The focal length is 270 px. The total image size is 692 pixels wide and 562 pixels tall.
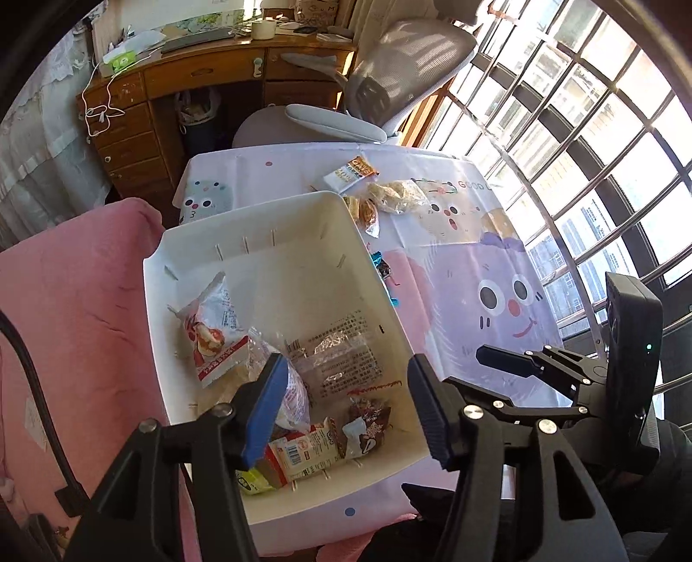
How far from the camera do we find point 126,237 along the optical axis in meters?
0.463

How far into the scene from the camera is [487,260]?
448 mm

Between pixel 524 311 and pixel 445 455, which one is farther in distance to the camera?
pixel 524 311

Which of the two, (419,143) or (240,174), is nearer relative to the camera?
(240,174)

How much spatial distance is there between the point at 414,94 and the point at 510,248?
0.422m

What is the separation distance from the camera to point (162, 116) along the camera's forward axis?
0.805 metres

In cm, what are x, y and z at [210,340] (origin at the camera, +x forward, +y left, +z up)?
(23.8, 13.3, -4.7)

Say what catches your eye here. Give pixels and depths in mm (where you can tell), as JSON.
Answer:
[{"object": "pink bed cover", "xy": [74, 303]}, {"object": "wooden desk", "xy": [173, 82]}, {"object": "white plastic bin", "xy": [389, 316], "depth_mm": 271}, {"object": "grey office chair", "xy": [389, 82], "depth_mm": 615}, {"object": "red-and-white packet", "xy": [212, 333], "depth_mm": 248}]

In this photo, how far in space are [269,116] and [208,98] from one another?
2.022 feet

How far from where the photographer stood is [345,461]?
0.868ft

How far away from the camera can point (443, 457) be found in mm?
67

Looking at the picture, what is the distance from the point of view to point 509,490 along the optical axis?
282mm

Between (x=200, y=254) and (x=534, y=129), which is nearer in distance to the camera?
(x=200, y=254)

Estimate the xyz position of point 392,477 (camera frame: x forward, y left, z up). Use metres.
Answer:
(0.277, -0.060, -0.234)

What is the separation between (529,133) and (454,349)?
60.0 centimetres

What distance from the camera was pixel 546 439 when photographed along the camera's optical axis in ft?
0.183

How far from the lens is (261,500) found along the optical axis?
0.205 m

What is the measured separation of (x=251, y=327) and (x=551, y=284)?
672mm
